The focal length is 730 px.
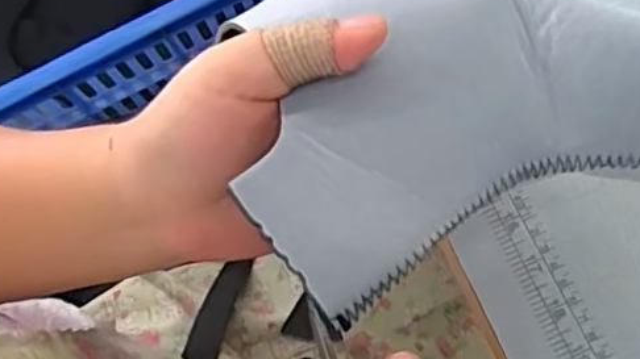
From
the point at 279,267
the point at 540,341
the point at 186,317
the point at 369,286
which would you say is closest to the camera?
the point at 369,286

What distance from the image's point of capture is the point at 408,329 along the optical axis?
576mm

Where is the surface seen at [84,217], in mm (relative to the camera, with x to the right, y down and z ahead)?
(-88, 15, 292)

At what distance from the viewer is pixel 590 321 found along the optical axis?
1.181 feet

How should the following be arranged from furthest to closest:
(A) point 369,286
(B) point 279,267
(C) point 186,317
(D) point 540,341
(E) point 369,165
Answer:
(B) point 279,267, (C) point 186,317, (D) point 540,341, (E) point 369,165, (A) point 369,286

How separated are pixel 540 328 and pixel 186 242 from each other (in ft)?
0.62

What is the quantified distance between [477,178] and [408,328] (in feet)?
1.16

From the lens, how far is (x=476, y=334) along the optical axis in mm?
584

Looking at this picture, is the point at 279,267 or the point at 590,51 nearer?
the point at 590,51

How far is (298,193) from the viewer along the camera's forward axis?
23.0 centimetres

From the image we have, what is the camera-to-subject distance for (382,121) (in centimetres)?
24.8

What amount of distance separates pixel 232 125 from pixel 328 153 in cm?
3.3

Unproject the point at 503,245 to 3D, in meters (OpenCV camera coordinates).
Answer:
(0.097, 0.035, 0.380)

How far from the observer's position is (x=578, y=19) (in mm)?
251

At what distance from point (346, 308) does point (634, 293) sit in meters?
0.21

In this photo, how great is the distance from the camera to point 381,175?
243mm

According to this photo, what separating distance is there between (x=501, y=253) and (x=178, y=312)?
254 mm

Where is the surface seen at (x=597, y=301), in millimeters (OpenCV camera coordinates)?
(142, 63, 362)

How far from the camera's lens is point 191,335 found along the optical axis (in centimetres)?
51.0

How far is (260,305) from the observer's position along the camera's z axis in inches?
22.20

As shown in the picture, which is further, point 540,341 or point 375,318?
point 375,318

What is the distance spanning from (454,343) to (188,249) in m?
0.36

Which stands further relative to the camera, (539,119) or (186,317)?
(186,317)
